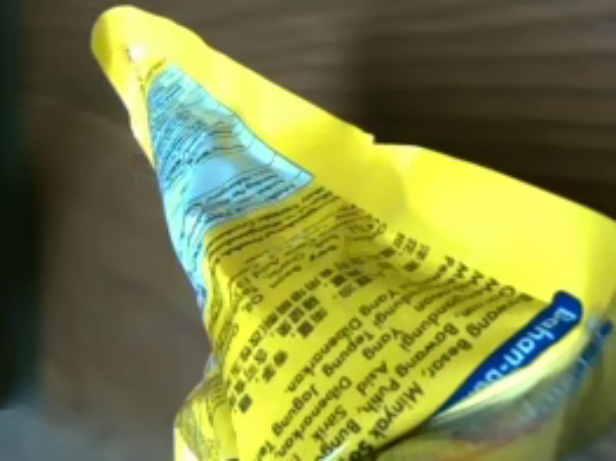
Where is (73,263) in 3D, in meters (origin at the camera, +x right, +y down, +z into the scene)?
(-0.129, 0.018, 0.413)

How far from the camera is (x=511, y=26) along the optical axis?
186mm

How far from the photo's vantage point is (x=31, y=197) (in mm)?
461

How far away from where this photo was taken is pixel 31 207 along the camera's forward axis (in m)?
0.463

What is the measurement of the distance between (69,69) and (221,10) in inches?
6.01

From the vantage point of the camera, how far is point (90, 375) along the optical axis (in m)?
0.406

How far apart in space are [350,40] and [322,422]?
15.9 centimetres

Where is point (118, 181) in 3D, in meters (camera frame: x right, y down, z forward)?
(-0.092, -0.024, 0.364)

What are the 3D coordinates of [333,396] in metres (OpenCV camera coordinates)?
(0.003, 0.022, 0.099)

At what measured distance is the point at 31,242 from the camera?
46.7 centimetres

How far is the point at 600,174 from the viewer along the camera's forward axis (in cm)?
17.1

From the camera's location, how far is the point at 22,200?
0.470m

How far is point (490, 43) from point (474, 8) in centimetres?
1.1

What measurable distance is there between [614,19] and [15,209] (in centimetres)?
39.3

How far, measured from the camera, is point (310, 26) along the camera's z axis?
245 millimetres

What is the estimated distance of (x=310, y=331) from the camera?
110 millimetres

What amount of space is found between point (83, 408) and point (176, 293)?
13.8 cm
